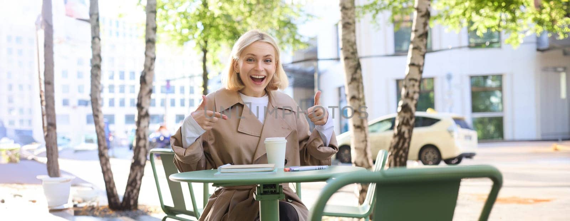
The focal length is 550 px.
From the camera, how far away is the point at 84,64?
8.93 meters

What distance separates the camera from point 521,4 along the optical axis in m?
9.66

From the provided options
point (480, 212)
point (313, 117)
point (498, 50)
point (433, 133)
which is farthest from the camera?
point (498, 50)

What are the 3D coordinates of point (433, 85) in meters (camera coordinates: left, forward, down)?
(-7.42, 27.39, -1.27)

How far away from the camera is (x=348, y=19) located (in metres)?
5.26

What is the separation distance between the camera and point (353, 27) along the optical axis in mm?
5301

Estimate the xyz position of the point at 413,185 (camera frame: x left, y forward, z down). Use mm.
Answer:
(-308, 1318, 179)

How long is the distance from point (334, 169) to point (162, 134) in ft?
55.2

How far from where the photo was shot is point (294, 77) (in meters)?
31.7

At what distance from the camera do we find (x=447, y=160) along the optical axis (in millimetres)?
13289

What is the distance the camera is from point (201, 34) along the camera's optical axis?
570 inches

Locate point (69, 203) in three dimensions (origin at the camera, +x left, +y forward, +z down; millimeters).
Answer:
(2671, 6809, 1151)

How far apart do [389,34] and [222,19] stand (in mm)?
14897

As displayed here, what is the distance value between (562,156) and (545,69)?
12.7 meters

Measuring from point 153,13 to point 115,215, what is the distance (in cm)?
229

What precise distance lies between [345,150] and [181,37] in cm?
540

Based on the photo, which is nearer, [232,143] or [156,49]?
[232,143]

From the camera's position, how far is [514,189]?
8.45m

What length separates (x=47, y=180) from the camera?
6.29m

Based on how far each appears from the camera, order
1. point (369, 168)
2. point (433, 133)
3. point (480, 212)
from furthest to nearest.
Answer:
1. point (433, 133)
2. point (369, 168)
3. point (480, 212)

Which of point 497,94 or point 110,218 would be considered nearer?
point 110,218

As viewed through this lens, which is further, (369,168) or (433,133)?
(433,133)

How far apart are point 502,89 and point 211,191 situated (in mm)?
21710
